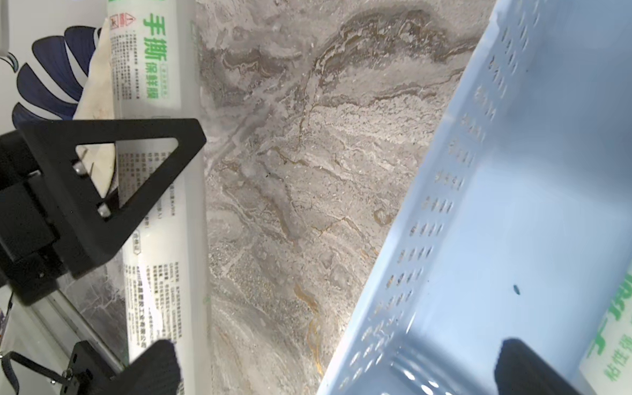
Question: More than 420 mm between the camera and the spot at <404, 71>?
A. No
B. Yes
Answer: A.

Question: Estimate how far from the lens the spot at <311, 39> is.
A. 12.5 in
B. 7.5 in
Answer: A.

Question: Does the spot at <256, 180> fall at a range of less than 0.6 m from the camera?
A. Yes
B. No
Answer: A.

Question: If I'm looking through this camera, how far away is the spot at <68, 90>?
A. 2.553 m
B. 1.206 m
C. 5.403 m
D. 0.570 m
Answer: D.

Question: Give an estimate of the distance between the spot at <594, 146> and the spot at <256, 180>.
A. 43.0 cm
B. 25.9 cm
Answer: B.

